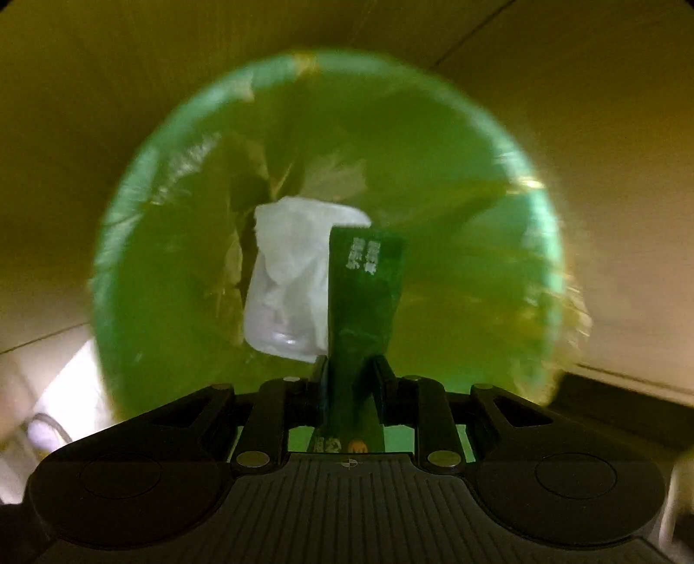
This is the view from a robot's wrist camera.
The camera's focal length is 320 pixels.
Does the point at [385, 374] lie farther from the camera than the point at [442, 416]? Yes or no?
yes
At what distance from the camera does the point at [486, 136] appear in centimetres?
18.4 cm
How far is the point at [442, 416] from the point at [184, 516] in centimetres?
6.4 cm
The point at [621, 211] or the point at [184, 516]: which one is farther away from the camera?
the point at [621, 211]
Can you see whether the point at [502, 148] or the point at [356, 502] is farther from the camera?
the point at [502, 148]
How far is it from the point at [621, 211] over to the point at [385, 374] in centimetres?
20.6 cm
